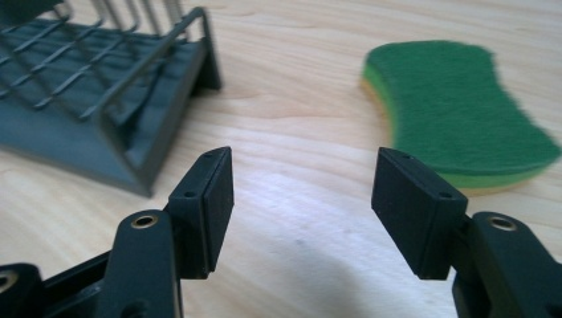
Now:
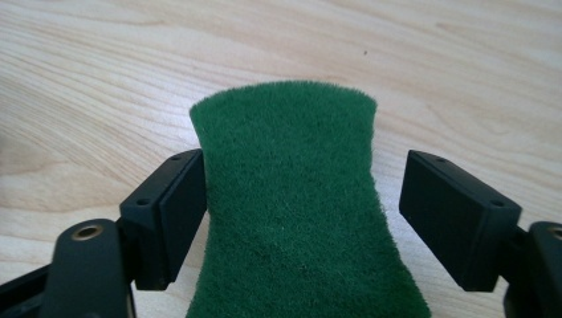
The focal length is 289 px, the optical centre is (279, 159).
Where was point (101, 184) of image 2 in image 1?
[294, 106]
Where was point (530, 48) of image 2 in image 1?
out of view
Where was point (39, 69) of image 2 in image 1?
[240, 49]
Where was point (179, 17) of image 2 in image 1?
[326, 24]
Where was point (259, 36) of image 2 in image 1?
[385, 34]
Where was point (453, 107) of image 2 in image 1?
[545, 74]
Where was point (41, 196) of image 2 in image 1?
[256, 110]
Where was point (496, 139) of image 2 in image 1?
out of view
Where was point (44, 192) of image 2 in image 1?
[257, 108]
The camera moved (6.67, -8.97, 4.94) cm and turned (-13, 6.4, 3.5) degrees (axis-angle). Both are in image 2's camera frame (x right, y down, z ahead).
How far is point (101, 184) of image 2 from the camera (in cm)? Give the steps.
Match in image 1: (294, 106)
Lens distortion: small
Corrected for the turn = (294, 106) rotated by (13, -6.4, -3.5) degrees = (256, 34)
Shift in x = 256 - 101 = 155 px
Pixels from centre = 256 - 279 = -23 px
Depth = (focal length · move right - pixels from centre · move ahead) / shift = (289 · 6.67 - (-23) · 4.94) / 155 = (1927.63 - (-113.62)) / 155 = 2041.25 / 155 = 13.2 cm
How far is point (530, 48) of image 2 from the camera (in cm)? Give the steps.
Match in image 1: out of view, so can't triangulate
Depth by eye ≈ 17.0 cm
